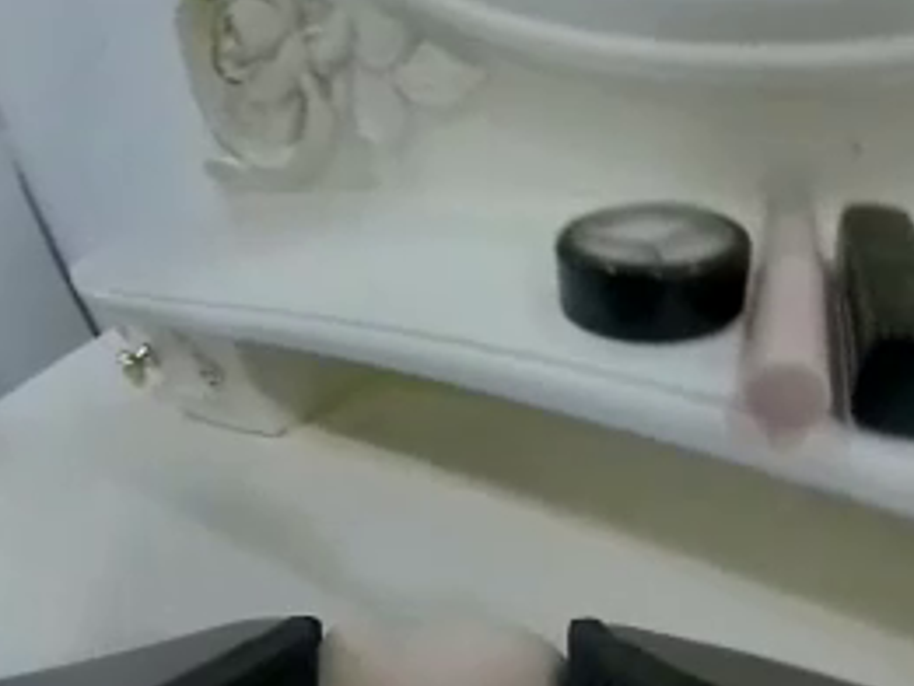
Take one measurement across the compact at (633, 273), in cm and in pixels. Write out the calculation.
True span ≈ 4.6 cm
Edges: (558, 273), (747, 273)
Apparent span = 747 - 558 = 189 px
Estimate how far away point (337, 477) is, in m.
0.24
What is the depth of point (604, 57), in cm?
16.7
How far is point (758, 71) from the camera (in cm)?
14.1
